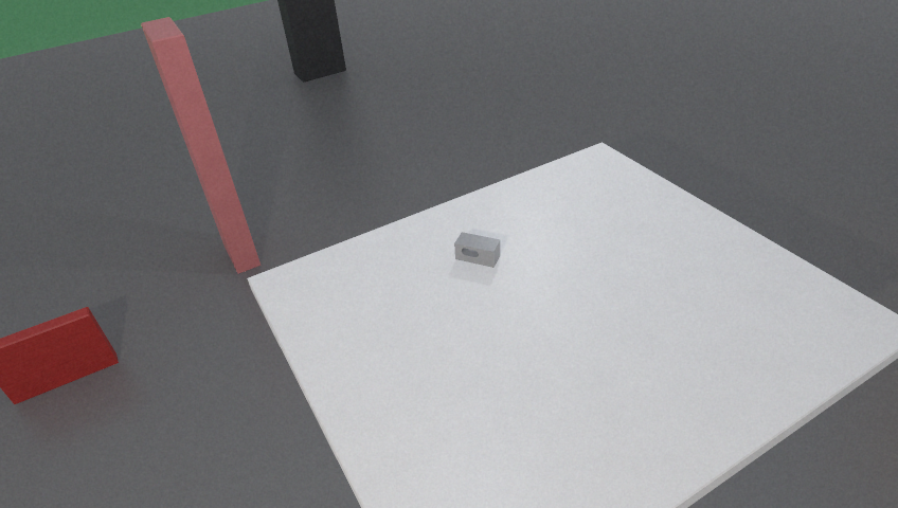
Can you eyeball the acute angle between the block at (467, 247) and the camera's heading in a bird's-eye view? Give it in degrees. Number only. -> 65
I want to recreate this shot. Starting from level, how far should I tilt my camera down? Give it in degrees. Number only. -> 39
